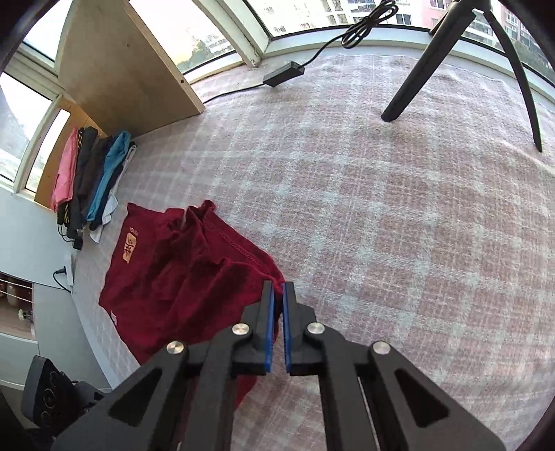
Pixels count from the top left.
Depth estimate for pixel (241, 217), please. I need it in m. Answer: approximately 0.200m
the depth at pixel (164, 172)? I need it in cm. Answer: approximately 30.5cm
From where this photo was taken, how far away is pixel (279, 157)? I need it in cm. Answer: approximately 20.0cm
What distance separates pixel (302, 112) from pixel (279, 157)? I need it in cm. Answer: approximately 6.2cm
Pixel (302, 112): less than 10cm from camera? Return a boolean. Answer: false
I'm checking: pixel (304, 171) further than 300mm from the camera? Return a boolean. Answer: false
